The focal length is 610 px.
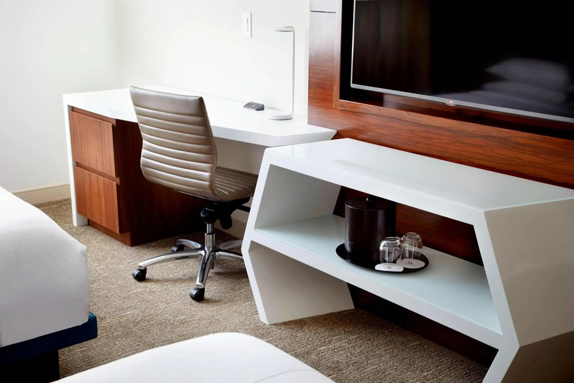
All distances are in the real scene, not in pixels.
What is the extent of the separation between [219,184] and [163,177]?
0.24 meters

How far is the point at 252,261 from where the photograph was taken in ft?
7.57

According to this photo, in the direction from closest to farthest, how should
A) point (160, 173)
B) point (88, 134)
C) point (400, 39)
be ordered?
point (400, 39), point (160, 173), point (88, 134)

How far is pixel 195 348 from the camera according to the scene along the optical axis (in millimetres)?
1277

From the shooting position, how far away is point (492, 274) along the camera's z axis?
4.94ft

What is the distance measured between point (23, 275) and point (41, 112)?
2.32 metres

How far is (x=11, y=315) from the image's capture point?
168 cm

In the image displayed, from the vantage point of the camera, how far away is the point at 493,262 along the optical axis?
4.91 feet

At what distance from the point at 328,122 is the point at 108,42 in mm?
2124

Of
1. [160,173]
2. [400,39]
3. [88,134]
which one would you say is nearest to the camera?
[400,39]

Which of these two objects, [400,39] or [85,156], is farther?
[85,156]

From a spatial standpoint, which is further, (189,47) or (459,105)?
(189,47)

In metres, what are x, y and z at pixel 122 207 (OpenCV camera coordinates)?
(-0.81, 0.08, 3.02)

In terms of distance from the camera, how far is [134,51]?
12.7ft

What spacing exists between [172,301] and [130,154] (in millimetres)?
857

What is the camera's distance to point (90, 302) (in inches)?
98.7

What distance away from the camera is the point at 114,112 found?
2.87 metres

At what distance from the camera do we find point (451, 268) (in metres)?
1.96

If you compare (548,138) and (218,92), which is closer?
(548,138)

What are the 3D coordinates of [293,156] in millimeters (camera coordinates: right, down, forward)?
(21, -118, 2088)

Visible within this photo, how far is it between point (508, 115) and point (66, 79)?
286 cm

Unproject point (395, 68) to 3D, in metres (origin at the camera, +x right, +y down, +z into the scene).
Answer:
(0.39, -0.44, 2.18)

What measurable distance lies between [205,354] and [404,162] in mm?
1035
